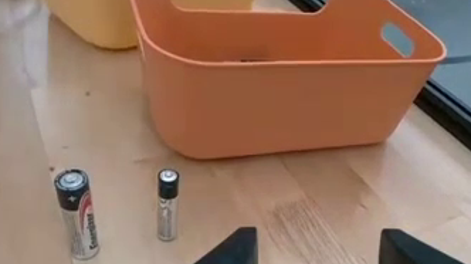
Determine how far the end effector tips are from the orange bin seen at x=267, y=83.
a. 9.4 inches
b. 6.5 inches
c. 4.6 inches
b. 6.5 inches
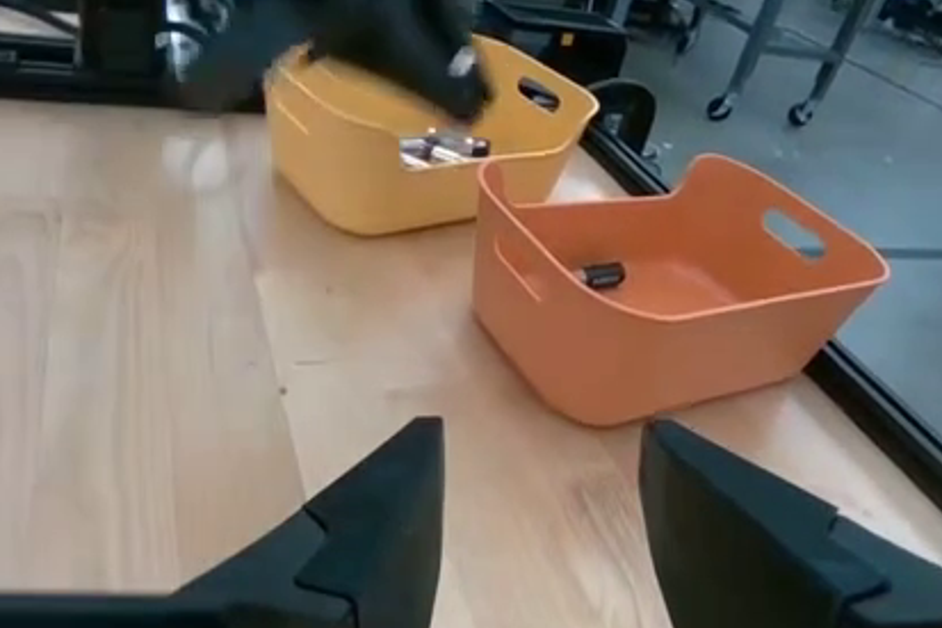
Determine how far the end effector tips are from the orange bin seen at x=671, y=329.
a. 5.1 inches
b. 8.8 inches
b. 8.8 inches
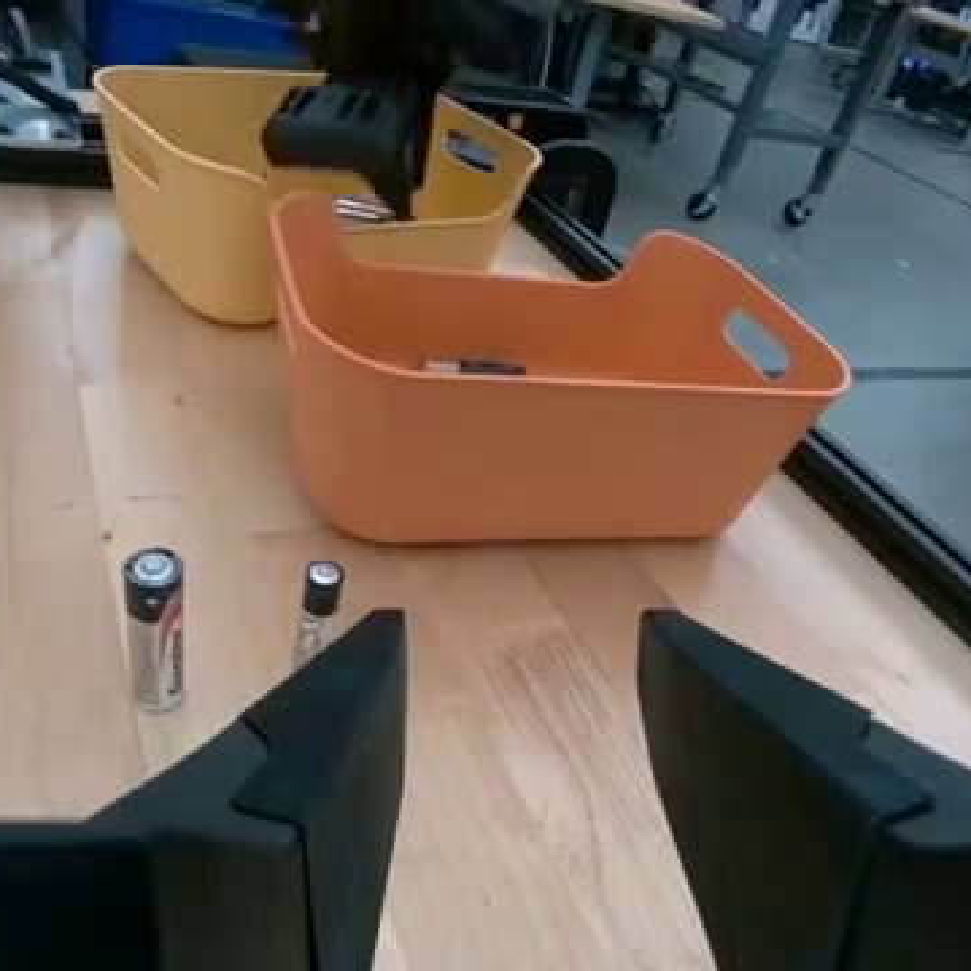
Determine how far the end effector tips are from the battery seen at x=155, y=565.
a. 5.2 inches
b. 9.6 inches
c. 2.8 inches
a. 5.2 inches
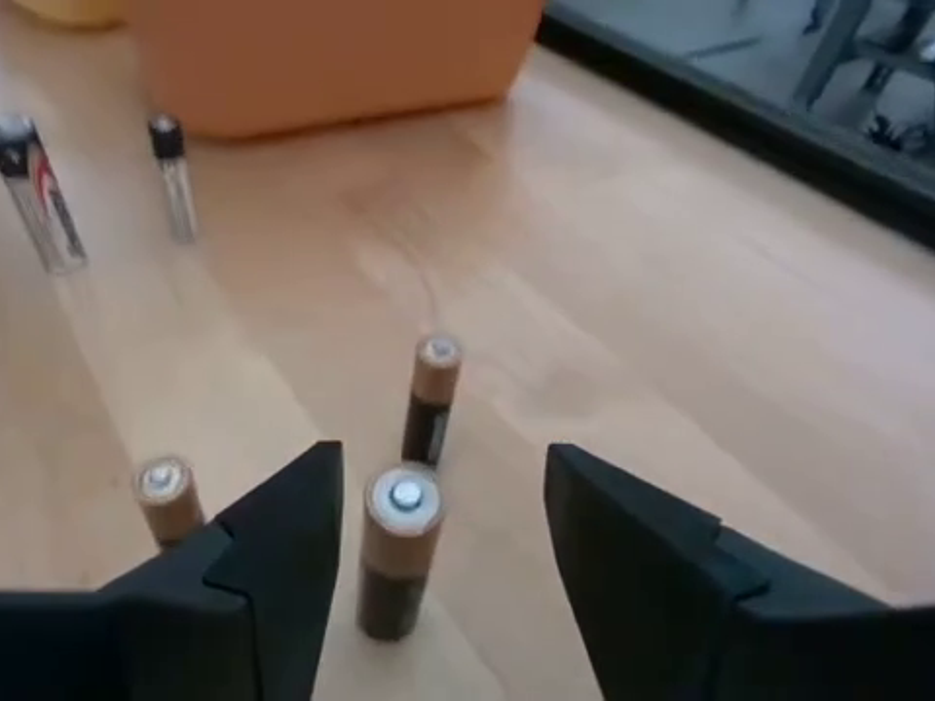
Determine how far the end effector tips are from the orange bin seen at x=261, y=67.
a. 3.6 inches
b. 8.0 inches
b. 8.0 inches
